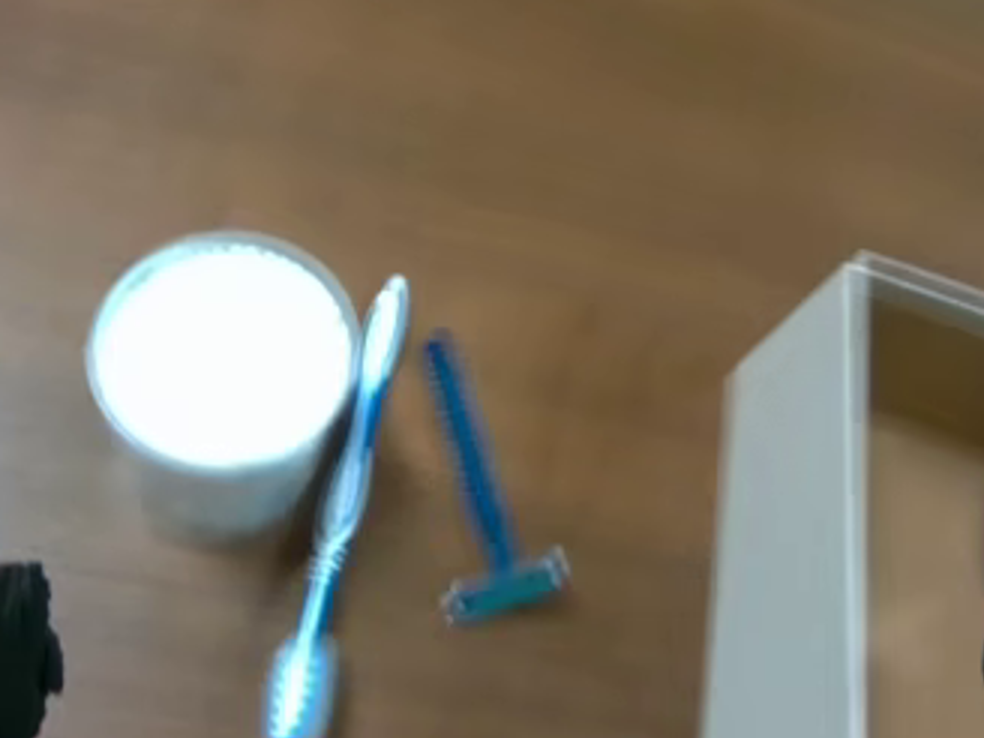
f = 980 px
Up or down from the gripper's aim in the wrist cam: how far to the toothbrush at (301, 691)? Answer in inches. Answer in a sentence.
Go 7 inches down.
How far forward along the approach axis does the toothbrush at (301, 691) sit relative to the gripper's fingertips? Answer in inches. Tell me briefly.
Something like 6 inches.
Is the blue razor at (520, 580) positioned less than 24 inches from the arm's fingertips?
Yep
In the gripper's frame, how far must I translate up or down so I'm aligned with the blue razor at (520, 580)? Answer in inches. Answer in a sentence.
Shift 8 inches down.
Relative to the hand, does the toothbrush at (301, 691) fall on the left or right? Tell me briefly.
Left, as far as I can tell.
